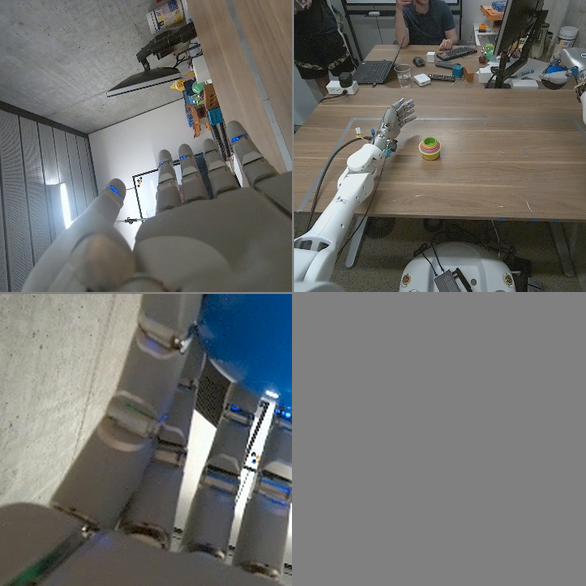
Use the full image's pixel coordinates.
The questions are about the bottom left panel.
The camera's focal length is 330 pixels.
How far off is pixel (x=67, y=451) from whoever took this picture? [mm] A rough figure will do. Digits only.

1489

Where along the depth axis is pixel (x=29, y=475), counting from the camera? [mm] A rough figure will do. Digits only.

1221

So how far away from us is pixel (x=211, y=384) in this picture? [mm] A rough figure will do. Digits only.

776

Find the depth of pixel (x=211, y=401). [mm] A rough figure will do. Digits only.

767

